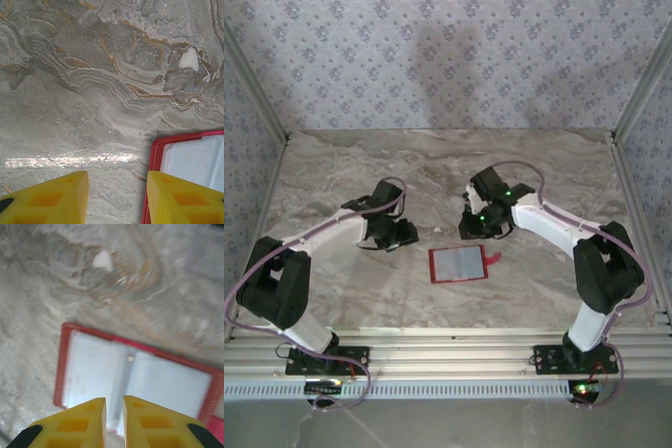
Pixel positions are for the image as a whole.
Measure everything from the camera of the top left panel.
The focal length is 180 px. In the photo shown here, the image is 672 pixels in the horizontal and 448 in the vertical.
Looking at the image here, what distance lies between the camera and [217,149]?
7.28 inches

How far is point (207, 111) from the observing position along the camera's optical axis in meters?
0.176

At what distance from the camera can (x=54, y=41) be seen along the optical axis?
11.3 cm

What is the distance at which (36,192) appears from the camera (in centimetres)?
6.9

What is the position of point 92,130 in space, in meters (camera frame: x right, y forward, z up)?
(-0.015, 0.139, -0.014)

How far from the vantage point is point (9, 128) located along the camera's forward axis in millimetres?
118

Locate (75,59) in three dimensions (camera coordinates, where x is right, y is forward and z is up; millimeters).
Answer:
(-24, 121, 35)

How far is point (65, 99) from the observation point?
0.412ft

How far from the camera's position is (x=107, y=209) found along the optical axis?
0.544ft

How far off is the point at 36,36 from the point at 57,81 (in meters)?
0.029

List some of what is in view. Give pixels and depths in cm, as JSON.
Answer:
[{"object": "card holder", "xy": [211, 161], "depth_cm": 18.7}]

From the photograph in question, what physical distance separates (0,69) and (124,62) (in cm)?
8.0

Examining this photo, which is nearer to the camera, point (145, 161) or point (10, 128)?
point (10, 128)

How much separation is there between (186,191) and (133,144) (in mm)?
88

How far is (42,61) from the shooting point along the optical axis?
11.4cm

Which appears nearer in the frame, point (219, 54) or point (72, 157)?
point (72, 157)

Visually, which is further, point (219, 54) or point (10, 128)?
point (219, 54)

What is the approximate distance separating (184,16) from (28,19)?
0.364ft
